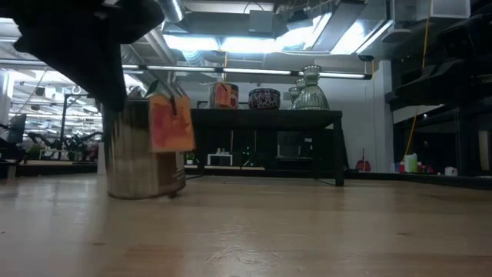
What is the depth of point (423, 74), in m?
0.374
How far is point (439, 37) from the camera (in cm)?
37.1
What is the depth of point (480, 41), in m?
0.329
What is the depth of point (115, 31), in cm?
21.3
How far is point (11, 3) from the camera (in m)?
0.163
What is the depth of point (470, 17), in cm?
33.6
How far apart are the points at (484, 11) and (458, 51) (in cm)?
7.9
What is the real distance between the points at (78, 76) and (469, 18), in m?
0.464
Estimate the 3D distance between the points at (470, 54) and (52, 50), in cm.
48.4
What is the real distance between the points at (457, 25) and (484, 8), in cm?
8.2
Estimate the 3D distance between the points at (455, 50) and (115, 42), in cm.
44.0
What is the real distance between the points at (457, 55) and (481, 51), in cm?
3.1
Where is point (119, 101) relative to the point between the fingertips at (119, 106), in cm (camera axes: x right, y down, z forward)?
0.3, -0.3, -0.6
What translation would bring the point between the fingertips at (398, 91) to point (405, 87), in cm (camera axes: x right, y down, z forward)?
0.6, -0.5, -0.6
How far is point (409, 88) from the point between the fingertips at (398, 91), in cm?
1.3
